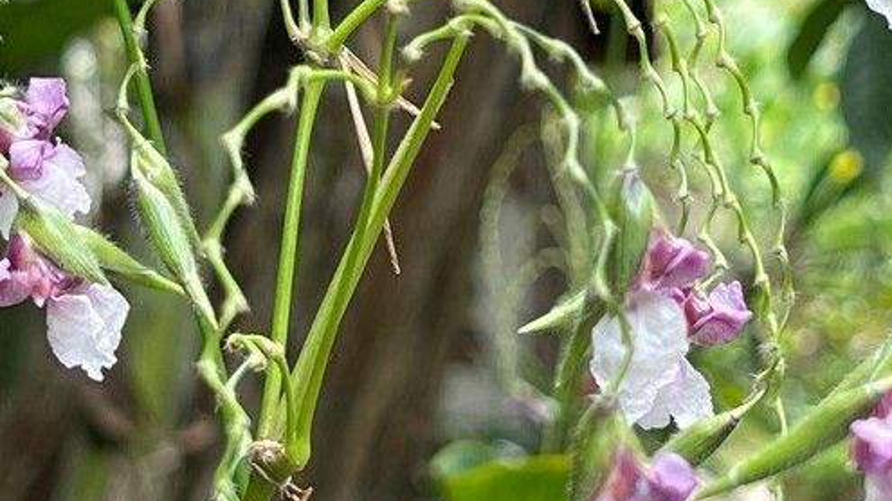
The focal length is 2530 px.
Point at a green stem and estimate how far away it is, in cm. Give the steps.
Location: (289, 245)
Edges: (263, 433), (314, 80)
Size in the image = sqrt((314 - 263)^2 + (433 - 80)^2) = 357 px
True size ≈ 5.2 cm
Distance = focal length * true size / size in the image = 2530 * 5.2 / 357 = 36.9 cm
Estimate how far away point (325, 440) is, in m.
0.840
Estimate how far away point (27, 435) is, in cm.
93.7
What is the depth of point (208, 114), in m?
0.881
